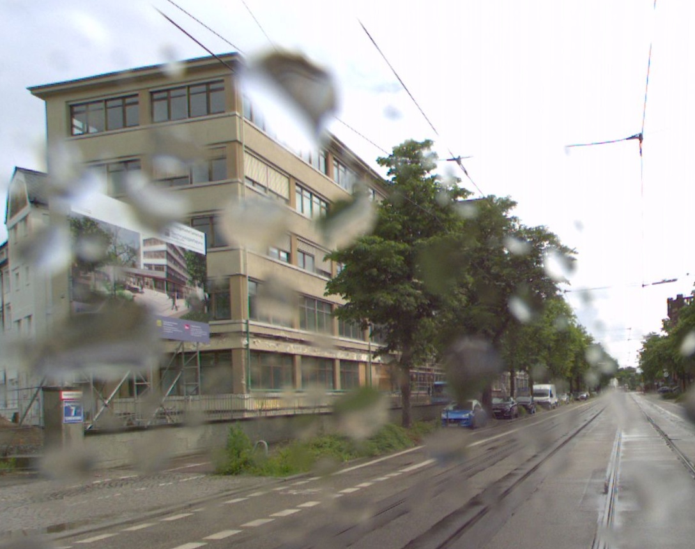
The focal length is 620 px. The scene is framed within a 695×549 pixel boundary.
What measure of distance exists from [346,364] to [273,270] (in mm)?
11620

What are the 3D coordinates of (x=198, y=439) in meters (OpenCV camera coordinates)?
(-4.20, 4.79, 18.94)

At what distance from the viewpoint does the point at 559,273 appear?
32735 millimetres

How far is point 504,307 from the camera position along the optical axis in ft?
118

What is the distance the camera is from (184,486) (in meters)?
13.3

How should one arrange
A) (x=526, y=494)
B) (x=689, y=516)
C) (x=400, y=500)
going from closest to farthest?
(x=689, y=516) < (x=526, y=494) < (x=400, y=500)

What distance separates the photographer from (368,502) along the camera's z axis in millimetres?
9101

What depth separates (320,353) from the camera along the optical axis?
45.6m

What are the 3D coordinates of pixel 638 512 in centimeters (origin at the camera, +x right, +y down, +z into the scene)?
(342, 274, 650)

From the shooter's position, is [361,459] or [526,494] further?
[361,459]

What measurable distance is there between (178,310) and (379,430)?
270 inches

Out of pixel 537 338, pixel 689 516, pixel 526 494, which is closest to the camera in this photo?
pixel 689 516

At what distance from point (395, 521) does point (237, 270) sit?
1260 inches

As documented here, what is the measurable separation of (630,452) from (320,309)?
37.0m

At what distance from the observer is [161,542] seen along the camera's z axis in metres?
7.52

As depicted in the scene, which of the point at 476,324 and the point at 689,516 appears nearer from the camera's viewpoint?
the point at 689,516

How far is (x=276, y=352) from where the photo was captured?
40643 mm

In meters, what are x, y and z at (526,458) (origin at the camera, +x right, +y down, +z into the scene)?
(4.13, 4.18, 13.59)

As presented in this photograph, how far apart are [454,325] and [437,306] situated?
13417 mm

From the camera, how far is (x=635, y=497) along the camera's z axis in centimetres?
766

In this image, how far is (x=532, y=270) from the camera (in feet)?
111

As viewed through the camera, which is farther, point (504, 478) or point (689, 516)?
point (504, 478)

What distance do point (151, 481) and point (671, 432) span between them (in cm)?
1597
